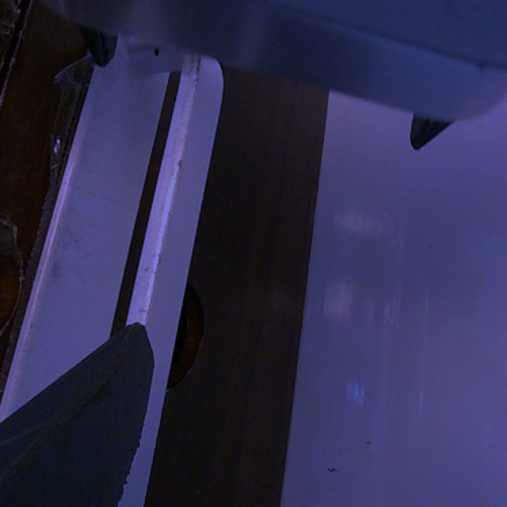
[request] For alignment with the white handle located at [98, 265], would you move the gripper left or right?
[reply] Left.
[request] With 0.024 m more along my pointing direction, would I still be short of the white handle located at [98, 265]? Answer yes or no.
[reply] Yes.
